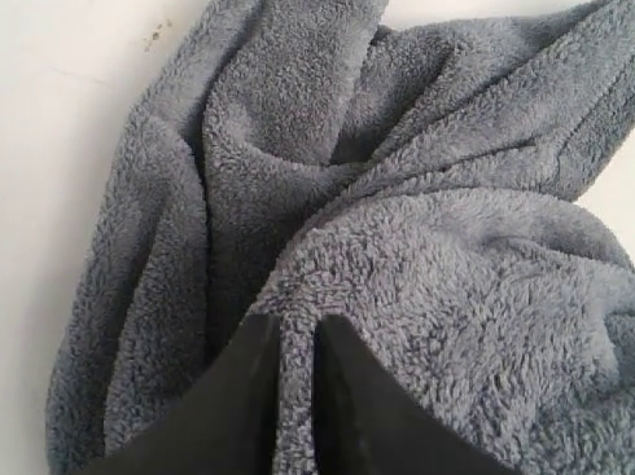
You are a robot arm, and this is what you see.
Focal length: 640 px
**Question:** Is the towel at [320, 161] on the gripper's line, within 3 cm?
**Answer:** yep

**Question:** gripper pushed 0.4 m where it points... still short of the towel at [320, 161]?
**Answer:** nope

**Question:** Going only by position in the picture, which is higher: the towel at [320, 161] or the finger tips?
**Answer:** the towel at [320, 161]

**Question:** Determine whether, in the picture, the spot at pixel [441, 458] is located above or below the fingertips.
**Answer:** below

